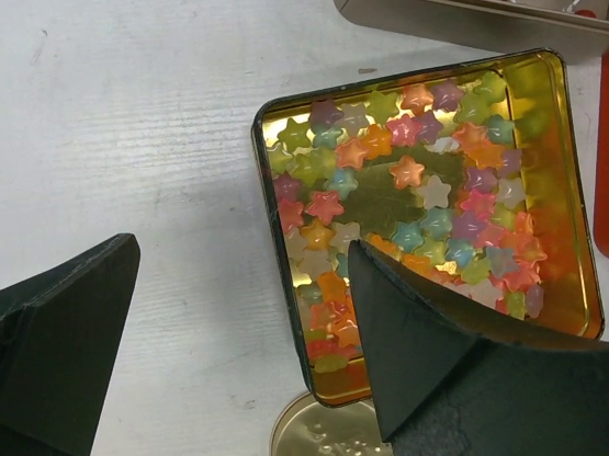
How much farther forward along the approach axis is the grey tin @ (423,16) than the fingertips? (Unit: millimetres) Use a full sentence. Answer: The forward offset of the grey tin @ (423,16) from the gripper's fingertips along the gripper's axis is 155 millimetres.
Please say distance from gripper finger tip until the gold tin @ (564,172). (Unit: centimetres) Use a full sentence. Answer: From the end effector fingertips to the gold tin @ (564,172) it is 20.5 centimetres.
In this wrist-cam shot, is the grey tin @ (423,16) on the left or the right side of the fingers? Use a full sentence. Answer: In this image, the grey tin @ (423,16) sits on the gripper's right.
